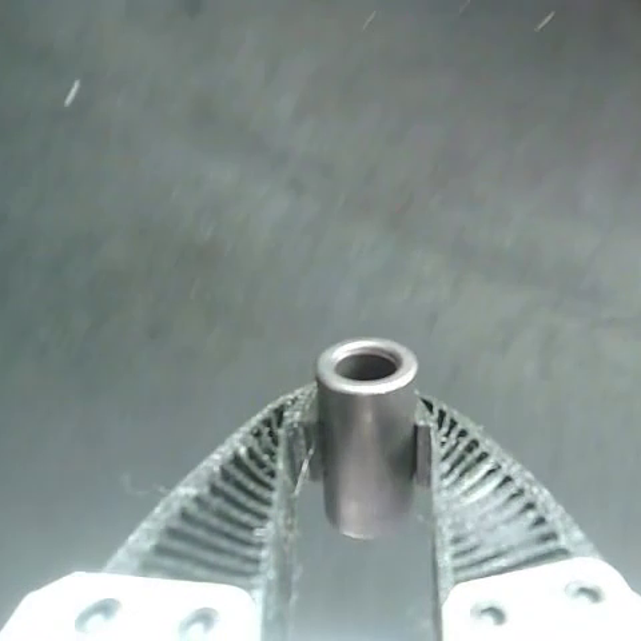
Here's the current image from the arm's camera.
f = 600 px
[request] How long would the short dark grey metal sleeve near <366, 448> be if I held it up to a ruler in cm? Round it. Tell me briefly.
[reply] Around 4 centimeters, longest side.
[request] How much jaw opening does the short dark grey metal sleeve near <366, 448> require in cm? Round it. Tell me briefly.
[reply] 2 centimeters
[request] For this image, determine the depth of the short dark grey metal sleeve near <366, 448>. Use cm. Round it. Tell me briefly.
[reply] 12 centimeters or so.
